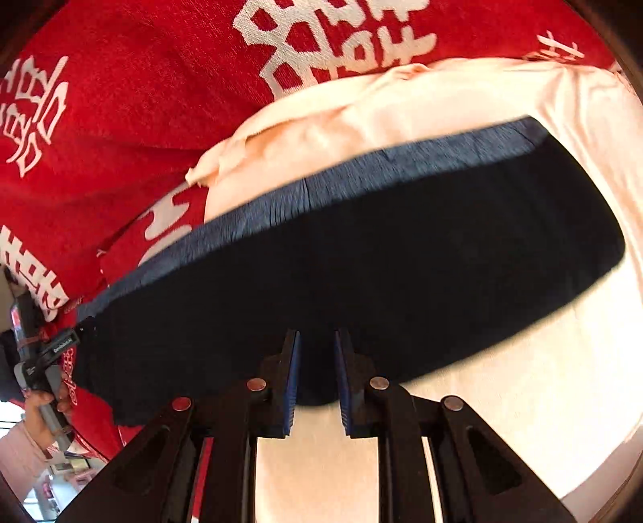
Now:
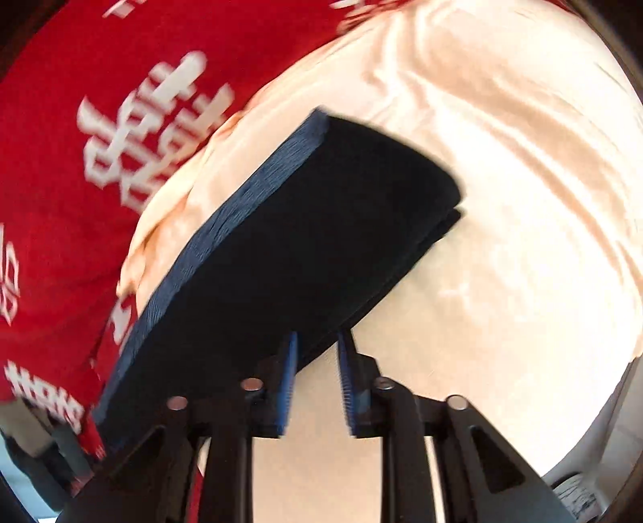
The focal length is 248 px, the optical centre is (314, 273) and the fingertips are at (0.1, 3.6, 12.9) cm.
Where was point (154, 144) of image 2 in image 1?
[340, 38]
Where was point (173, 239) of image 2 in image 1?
[303, 146]
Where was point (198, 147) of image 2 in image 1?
[372, 70]
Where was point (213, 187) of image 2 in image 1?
[380, 120]
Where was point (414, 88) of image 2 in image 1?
[576, 147]
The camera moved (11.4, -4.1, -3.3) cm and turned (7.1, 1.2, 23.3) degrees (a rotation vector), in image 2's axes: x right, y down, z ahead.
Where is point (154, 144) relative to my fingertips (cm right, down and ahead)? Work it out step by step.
Same point in image 1: (340, 38)
Lens distortion: too large to triangulate
Depth ≈ 20.4 cm
Right of the camera ≈ -17.7 cm
Down from the camera ≈ -14.3 cm
Offset = (right, down, depth) - fingertips = (-17.7, -14.3, 20.4) - (0.1, 3.6, 12.9) = (-17.8, -17.9, 7.5) cm
Between the fingers? no
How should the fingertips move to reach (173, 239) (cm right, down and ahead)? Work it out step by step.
Same point in image 1: (303, 146)
Lens distortion: too large to triangulate
Depth ≈ 27.0 cm
Right of the camera ≈ -17.6 cm
Down from the camera ≈ -4.2 cm
Offset = (right, down, depth) - fingertips = (-17.6, -4.2, 27.0) - (0.1, 3.6, 12.9) = (-17.7, -7.8, 14.1) cm
Between the fingers? no
